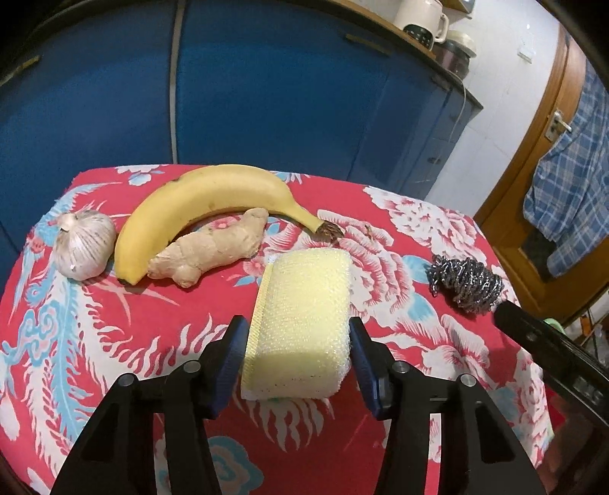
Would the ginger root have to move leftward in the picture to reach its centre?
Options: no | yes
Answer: no
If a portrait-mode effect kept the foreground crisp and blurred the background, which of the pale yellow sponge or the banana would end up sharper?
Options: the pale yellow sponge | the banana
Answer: the pale yellow sponge
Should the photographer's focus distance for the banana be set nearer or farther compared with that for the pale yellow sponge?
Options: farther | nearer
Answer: farther
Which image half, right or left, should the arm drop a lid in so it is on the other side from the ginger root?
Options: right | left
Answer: right
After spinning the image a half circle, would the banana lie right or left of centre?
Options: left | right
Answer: right
